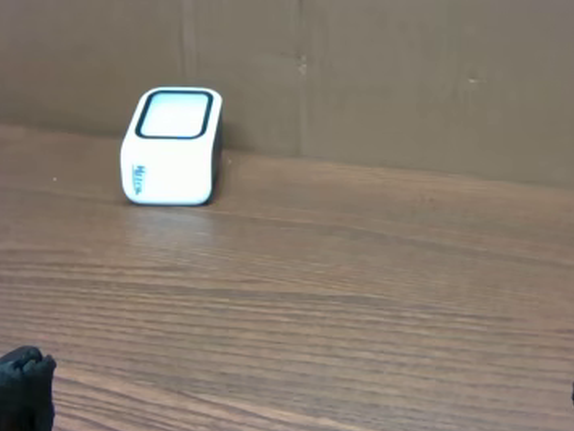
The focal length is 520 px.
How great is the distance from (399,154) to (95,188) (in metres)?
0.345

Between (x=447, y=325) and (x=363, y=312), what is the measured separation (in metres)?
0.062

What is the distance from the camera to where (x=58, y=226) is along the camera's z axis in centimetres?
50.7

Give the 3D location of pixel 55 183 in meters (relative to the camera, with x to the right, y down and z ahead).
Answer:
(-0.252, -0.036, 0.592)

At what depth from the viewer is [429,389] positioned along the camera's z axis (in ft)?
1.080

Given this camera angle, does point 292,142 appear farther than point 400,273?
Yes

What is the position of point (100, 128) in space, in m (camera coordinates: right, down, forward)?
(-0.250, -0.119, 0.722)

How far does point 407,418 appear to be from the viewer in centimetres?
31.0

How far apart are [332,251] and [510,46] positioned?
293 mm

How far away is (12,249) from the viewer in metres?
0.475

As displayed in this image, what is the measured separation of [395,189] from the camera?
0.574m

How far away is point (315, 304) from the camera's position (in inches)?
15.92

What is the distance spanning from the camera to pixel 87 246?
47.9cm

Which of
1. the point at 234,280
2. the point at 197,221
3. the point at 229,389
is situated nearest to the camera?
the point at 229,389

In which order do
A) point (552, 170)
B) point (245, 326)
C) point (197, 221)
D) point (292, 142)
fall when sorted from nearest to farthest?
point (245, 326), point (197, 221), point (552, 170), point (292, 142)

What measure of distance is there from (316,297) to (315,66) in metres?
0.302

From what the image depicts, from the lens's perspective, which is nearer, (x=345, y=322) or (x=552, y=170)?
(x=345, y=322)

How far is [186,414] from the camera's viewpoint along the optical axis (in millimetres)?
319

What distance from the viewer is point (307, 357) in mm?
355

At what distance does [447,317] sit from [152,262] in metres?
0.245

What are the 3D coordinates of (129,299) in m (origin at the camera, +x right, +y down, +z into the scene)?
(-0.118, 0.063, 0.412)

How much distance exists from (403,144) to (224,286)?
300mm

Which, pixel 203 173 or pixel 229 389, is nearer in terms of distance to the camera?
pixel 229 389
